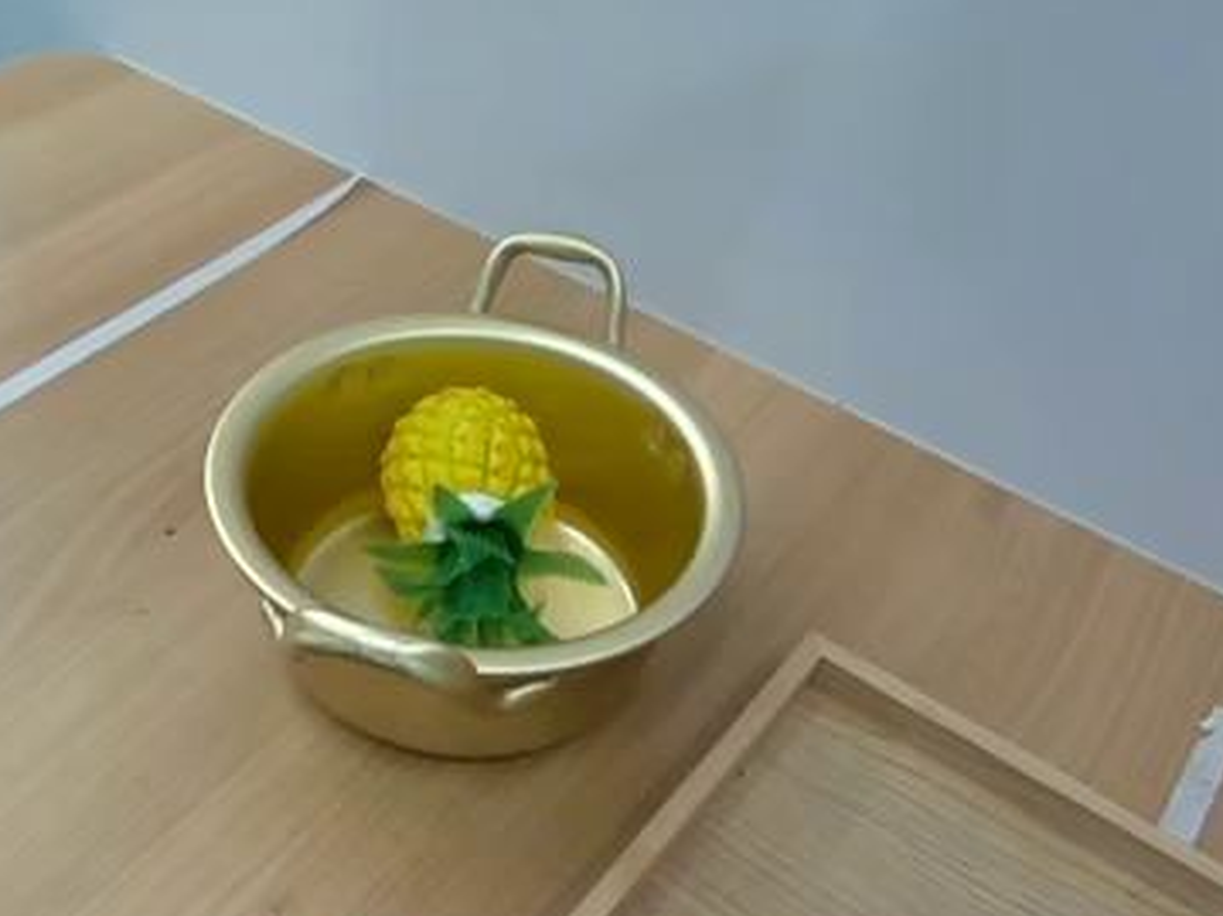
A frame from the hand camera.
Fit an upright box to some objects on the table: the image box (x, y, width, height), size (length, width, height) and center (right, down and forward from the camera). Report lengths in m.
- gold metal pot: [204, 235, 539, 521], [0.168, 0.164, 0.091], [-0.047, 0.022, 0.428] m

